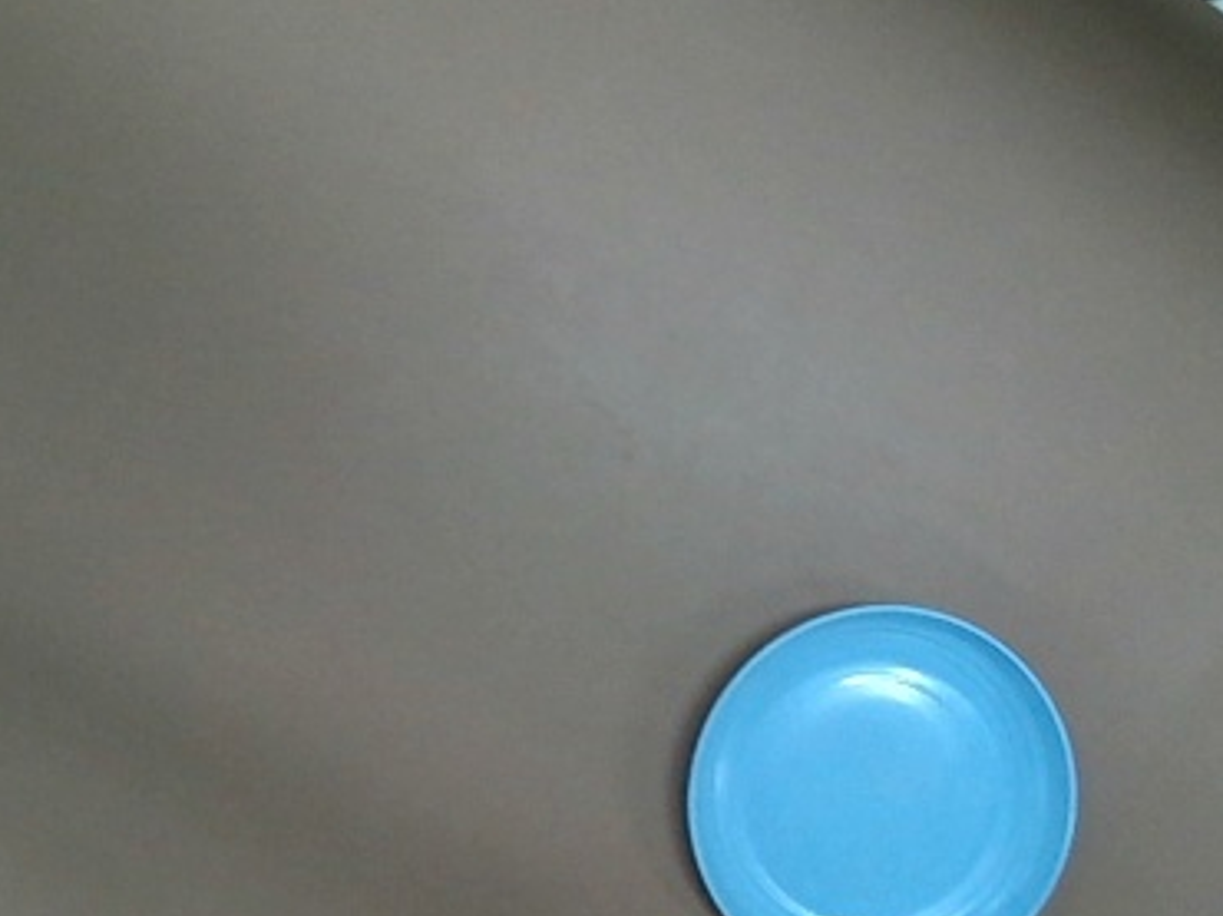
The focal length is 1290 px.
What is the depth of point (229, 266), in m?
0.647
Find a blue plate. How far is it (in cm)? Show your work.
Pixel: (887, 758)
Opposite edges: (689, 796), (1075, 796)
Size in pixels = 1075 - 689 = 386 px
Real size ≈ 19.7 cm
Depth = focal length × real size / size in pixels = 1290 × 19.7 / 386 = 65.8 cm
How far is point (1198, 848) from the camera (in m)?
0.675
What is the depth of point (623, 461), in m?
0.657
